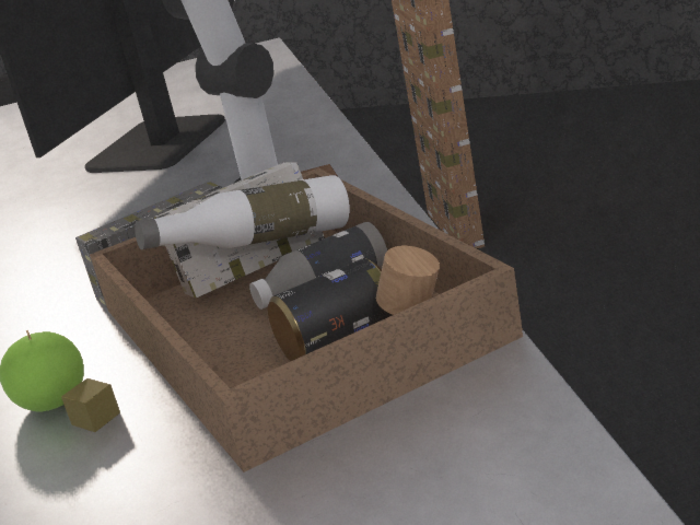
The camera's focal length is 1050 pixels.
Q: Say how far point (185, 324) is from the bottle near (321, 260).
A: About 17.0 centimeters
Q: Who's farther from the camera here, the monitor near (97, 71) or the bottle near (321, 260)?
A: The monitor
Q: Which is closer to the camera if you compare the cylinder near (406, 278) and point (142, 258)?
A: The cylinder near (406, 278)
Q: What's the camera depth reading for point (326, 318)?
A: About 100.1 centimeters
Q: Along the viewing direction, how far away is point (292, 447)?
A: About 91.9 centimeters
